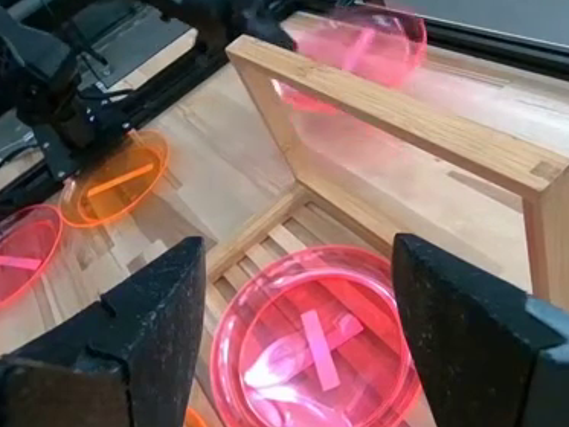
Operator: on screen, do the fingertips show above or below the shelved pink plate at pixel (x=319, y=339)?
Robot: above
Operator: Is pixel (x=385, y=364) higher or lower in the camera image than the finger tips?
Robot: lower
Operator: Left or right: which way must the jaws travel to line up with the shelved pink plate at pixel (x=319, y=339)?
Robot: right
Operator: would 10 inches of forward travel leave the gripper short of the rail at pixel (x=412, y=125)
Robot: no
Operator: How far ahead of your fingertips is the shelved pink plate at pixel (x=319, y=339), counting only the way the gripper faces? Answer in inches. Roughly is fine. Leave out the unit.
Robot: 8
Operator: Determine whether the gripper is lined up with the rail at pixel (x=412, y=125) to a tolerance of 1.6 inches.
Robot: no
